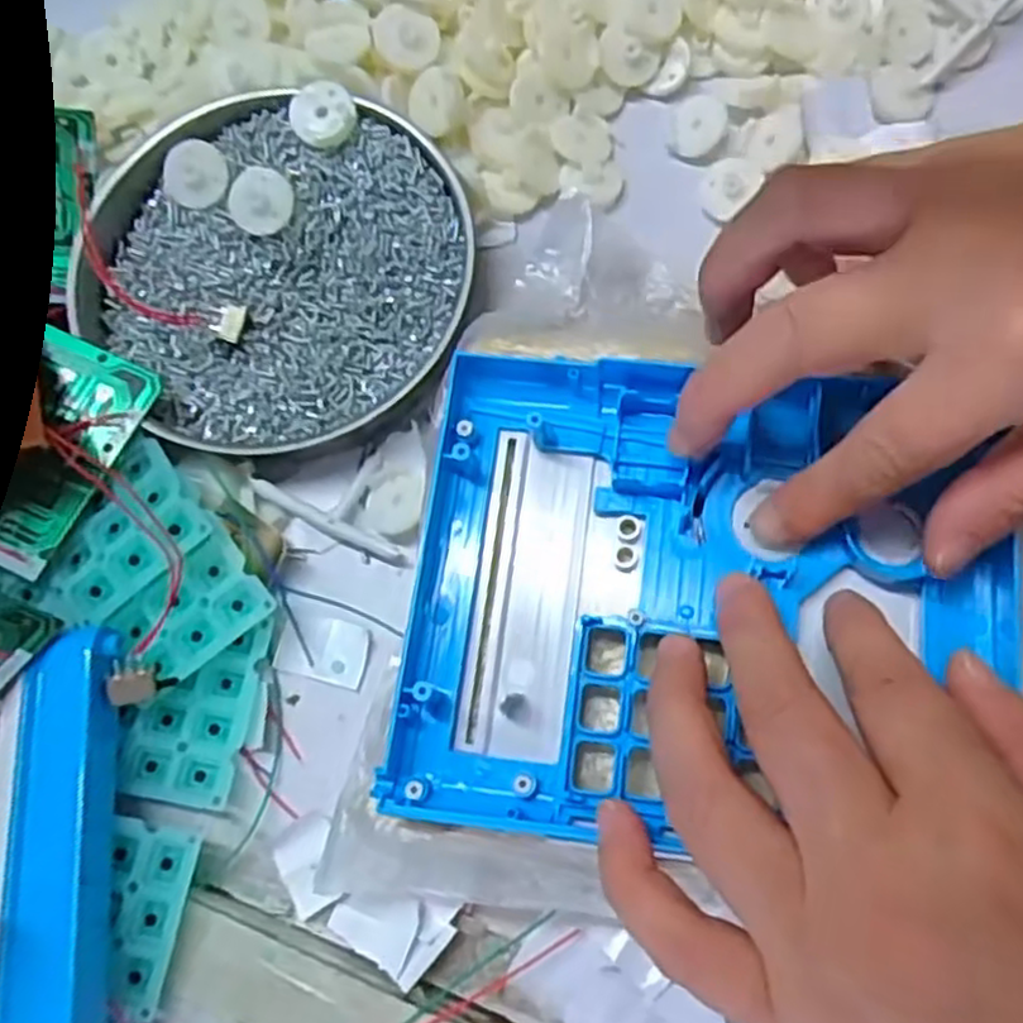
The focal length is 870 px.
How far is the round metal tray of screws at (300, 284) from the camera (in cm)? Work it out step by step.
Edge pixels: (66, 271), (474, 271)
Real size ≈ 14.3 cm
Apparent size = 474 - 66 = 408 px
Depth = focal length · real size / apparent size = 870 · 14.3 / 408 = 30.5 cm
